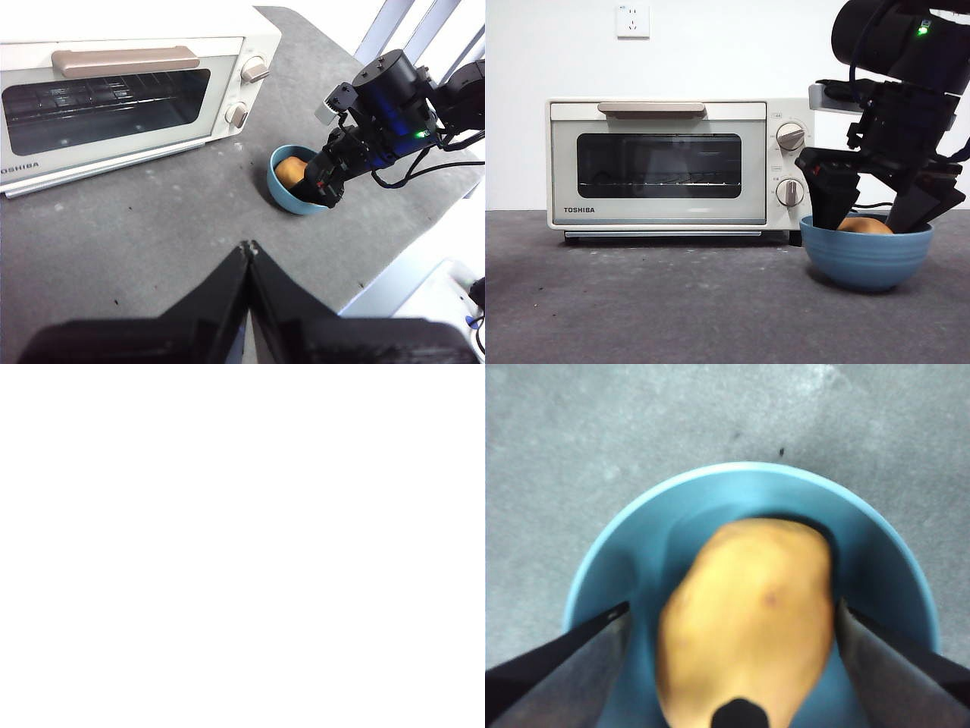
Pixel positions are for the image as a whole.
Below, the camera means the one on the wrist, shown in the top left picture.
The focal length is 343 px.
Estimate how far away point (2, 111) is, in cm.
30.9
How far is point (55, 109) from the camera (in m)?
0.342
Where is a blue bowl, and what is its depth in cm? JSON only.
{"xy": [283, 199], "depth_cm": 49.7}
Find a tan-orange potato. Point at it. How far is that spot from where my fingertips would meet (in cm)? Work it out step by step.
Where the fingertips would meet: pixel (251, 265), depth ≈ 12.3 cm
Tan-orange potato: pixel (289, 171), depth ≈ 50.9 cm
Forward = object depth − fingertip depth = 50.9 − 12.3 = 38.6 cm
Right of the fingertips ≈ 6.1 cm
Down from the fingertips ≈ -4.7 cm
Straight-line distance = √(forward² + right² + down²) = √(38.6² + 6.1² + (-4.7)²) = 39.4 cm
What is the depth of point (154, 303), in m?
0.372
